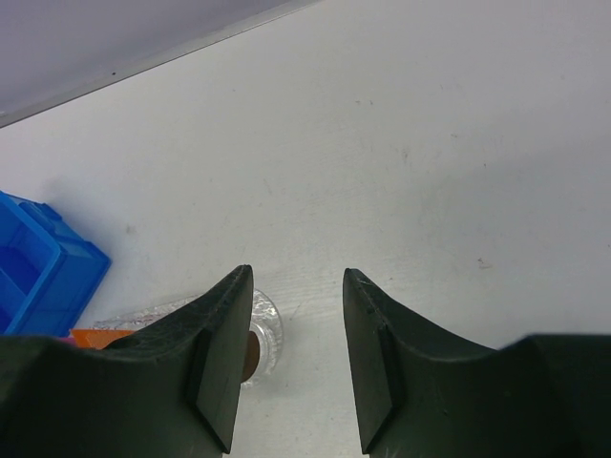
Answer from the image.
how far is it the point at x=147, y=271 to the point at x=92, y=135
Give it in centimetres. 26.3
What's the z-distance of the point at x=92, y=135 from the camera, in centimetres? 59.8
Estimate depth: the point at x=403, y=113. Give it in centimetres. 42.6
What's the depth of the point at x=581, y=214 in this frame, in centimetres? 34.4
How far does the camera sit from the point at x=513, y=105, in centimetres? 38.7
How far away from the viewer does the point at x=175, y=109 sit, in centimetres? 54.8
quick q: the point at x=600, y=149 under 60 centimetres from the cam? Yes
